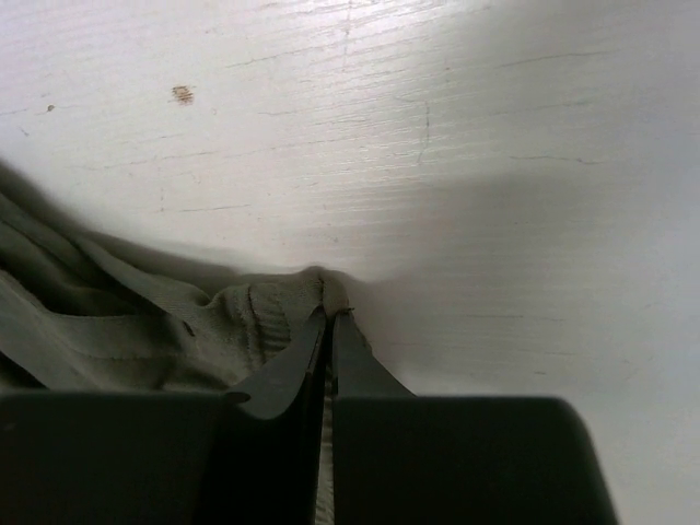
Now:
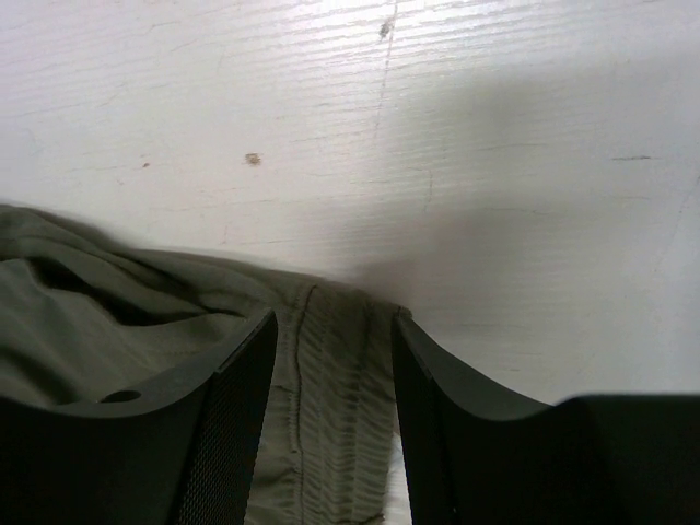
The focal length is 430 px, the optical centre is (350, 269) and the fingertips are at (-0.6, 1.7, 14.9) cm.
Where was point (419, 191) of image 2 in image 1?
[412, 134]
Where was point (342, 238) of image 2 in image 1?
[311, 202]
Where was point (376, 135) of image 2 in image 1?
[347, 50]
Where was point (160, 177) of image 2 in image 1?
[70, 124]
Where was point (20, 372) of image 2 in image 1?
out of view
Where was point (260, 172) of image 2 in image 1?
[194, 112]
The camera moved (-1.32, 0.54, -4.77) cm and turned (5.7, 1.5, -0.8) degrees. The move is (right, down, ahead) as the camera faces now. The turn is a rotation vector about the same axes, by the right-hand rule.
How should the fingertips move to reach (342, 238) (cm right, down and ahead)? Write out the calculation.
In image 1: (311, 202)
Lens distortion: small
Corrected for the turn = (311, 202) rotated by (-5.7, -1.5, 0.8) degrees = (301, 245)
Disparity in x = 301 - 342 = -41 px
Pixels from centre = 301 - 350 = -49 px
Depth = (focal length * move right - pixels from centre * move ahead) / disparity = (430 * (-1.32) - (-49) * (-4.77)) / (-41) = (-567.6 - 233.73) / (-41) = -801.33 / (-41) = 19.5 cm
Right of the camera = (x - centre x) * depth / focal length = (342 - 350) * 19.5 / 430 = -0.4 cm
Down from the camera = (y - centre y) * depth / focal length = (238 - 269) * 19.5 / 430 = -1.4 cm
Offset = (right, down, depth) - fingertips = (-0.4, -1.4, 19.5) - (-0.6, 1.7, 14.9) = (0.2, -3.1, 4.6) cm
Between the fingers? no
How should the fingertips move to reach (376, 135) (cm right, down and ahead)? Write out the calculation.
In image 1: (347, 50)
Lens distortion: small
Corrected for the turn = (347, 50) rotated by (-5.7, -1.5, 0.8) degrees = (339, 101)
Disparity in x = 339 - 376 = -37 px
Pixels from centre = 339 - 350 = -11 px
Depth = (focal length * move right - pixels from centre * move ahead) / disparity = (430 * (-1.32) - (-11) * (-4.77)) / (-37) = (-567.6 - 52.47) / (-37) = -620.07 / (-37) = 16.8 cm
Right of the camera = (x - centre x) * depth / focal length = (376 - 350) * 16.8 / 430 = 1.0 cm
Down from the camera = (y - centre y) * depth / focal length = (135 - 269) * 16.8 / 430 = -5.2 cm
Offset = (right, down, depth) - fingertips = (1.0, -5.2, 16.8) - (-0.6, 1.7, 14.9) = (1.6, -6.9, 1.9) cm
Between the fingers? no
